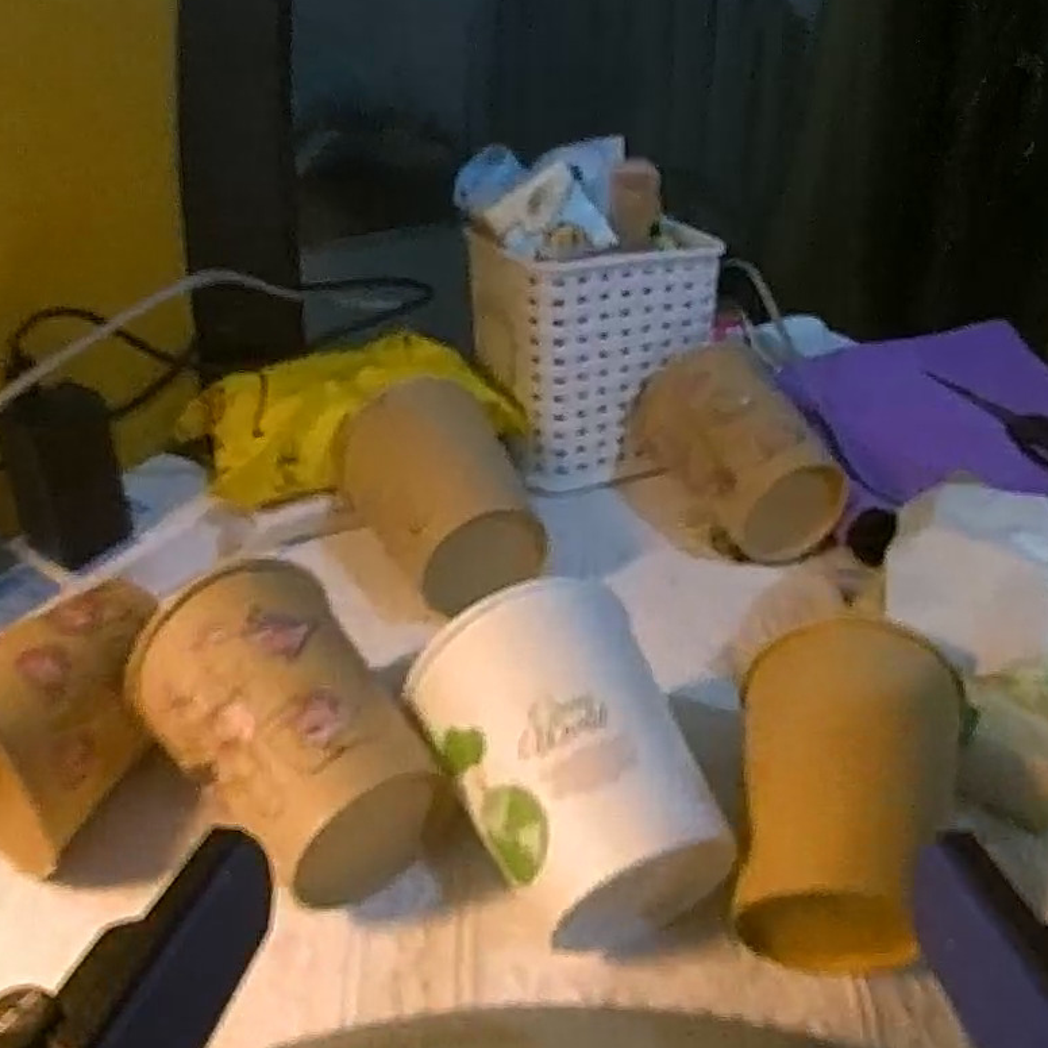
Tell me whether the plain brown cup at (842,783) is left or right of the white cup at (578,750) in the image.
right
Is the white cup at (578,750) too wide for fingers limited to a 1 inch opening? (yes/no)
yes
